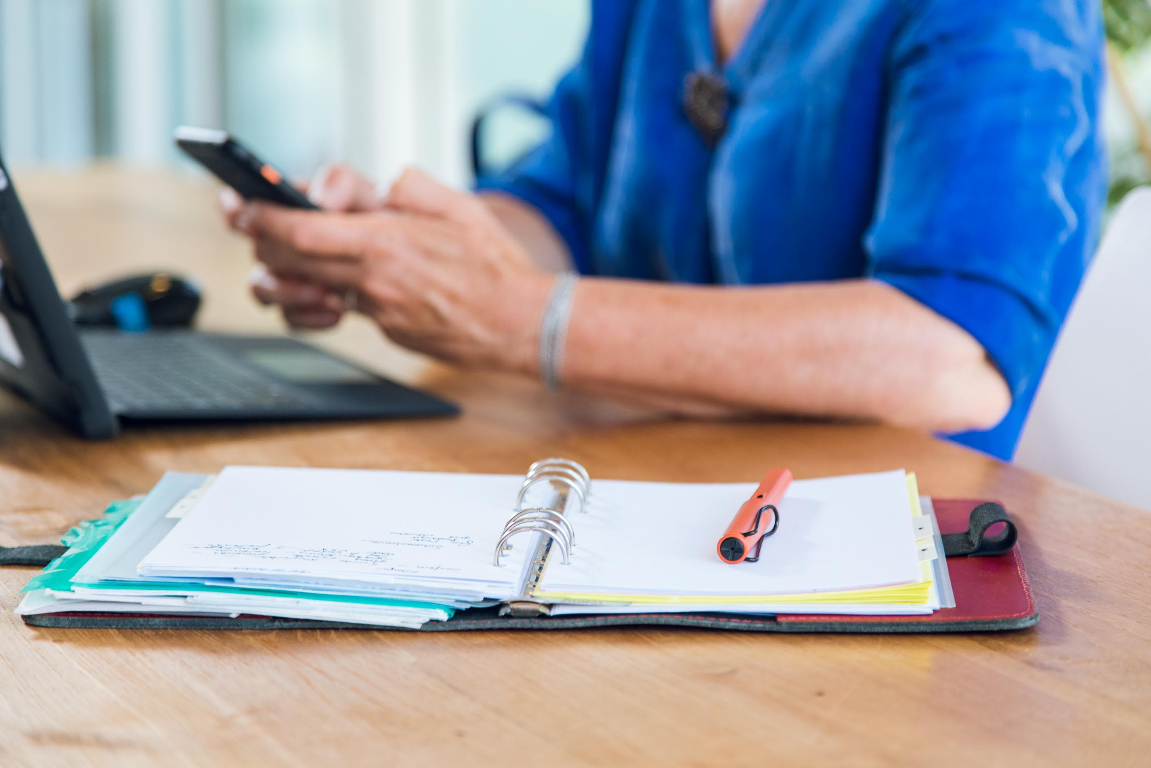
Relative to the camera, the gray beaded bracelet sits at a depth of 0.89 meters.
In the comparison between the laptop keyboard and the white paper at pixel column 348, row 528, the closer to the camera is the white paper.
Along the camera's viewing axis, the computer mouse is 1.11 meters out.
From the camera, the surface at column 896, row 32 is more distant than the surface at column 773, row 564 by 0.28 meters.
The distance between the lens and the red leather binder cover is 0.67 meters.
The depth at the smartphone at pixel column 239, row 167 is 0.91 meters.
From the viewpoint of this photo, the surface at column 899, row 15 is 0.95 meters away.
The z-distance from the camera to the surface at column 969, row 100 is 0.88 meters.
